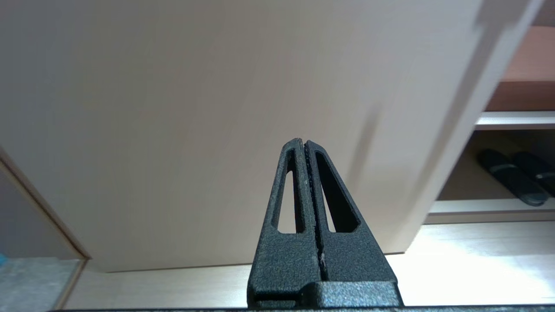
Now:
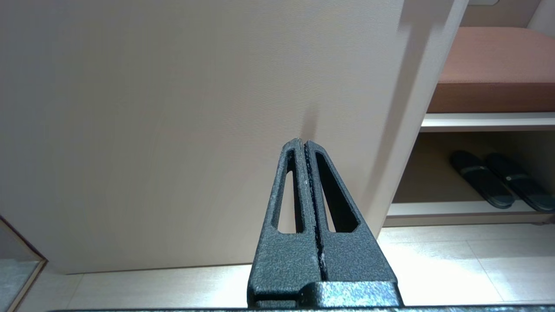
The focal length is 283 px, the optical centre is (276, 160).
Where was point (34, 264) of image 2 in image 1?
[76, 263]
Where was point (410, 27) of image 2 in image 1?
[483, 27]
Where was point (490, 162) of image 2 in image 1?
[518, 160]
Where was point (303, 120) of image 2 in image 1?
[365, 119]
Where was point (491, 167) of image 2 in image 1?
[520, 165]
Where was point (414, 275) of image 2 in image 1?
[452, 272]
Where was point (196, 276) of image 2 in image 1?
[237, 274]
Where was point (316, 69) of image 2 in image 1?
[386, 69]
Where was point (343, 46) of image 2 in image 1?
[415, 46]
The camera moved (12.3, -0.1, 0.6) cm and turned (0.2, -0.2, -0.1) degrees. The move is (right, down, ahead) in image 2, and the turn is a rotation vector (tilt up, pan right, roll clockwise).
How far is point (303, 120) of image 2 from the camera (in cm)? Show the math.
Same point in image 1: (365, 119)
Lens distortion: small
With the camera's turn undone = (365, 119) rotated by (-0.2, 0.2, 0.1) degrees = (366, 120)
Disparity in x = 366 − 303 = 63 px
Pixels from centre = 366 − 276 = 90 px
Depth = (focal length × move right − pixels from centre × move ahead) / disparity = (283 × 12.3 − 90 × 0.6) / 63 = (3480.9 − 54) / 63 = 3426.9 / 63 = 54.4 cm
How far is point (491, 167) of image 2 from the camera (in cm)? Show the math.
Same point in image 1: (520, 165)
Lens distortion: too large to triangulate
Estimated depth ≈ 105.6 cm
